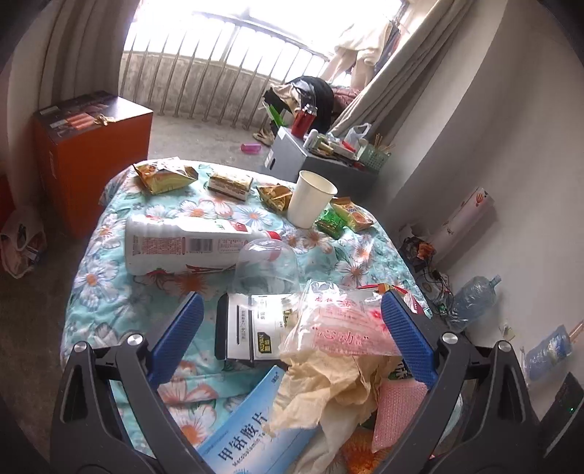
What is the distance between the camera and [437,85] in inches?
38.65

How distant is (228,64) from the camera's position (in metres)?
1.551

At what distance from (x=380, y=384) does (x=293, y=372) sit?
0.110 metres

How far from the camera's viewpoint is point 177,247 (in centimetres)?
20.8

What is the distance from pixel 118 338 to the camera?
153 millimetres

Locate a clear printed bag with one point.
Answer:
[339, 328]

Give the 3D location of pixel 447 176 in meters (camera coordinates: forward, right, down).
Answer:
(1.373, 1.161, -0.421)

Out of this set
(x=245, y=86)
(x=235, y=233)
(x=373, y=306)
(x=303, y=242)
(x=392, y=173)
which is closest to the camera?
(x=373, y=306)

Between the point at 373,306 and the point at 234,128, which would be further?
the point at 234,128

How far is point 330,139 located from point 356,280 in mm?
1033

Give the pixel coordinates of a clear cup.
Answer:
[266, 270]

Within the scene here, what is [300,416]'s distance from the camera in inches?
4.94

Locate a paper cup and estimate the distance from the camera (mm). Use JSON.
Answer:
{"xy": [310, 199], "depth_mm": 372}

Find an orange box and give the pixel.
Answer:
(88, 153)

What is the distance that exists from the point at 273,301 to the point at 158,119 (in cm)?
207.6

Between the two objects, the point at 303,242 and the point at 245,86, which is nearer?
the point at 303,242

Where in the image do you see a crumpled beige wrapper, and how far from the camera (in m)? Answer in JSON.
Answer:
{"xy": [321, 387], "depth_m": 0.148}

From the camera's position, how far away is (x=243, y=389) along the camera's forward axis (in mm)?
184

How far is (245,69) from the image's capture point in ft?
5.396

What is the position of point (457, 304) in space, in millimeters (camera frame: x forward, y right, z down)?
(1208, 1146, 511)

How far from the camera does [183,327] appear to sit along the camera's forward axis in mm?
83

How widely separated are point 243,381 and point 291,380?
71mm

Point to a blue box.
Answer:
(248, 434)
